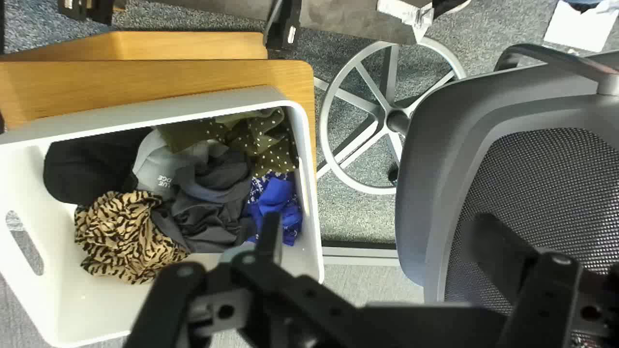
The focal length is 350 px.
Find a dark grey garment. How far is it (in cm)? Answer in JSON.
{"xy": [198, 219], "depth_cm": 48.3}
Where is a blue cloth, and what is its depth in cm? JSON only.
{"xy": [272, 194], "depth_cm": 54.8}
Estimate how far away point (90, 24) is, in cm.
104.5
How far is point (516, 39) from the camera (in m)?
1.317
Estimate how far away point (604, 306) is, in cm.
11.0
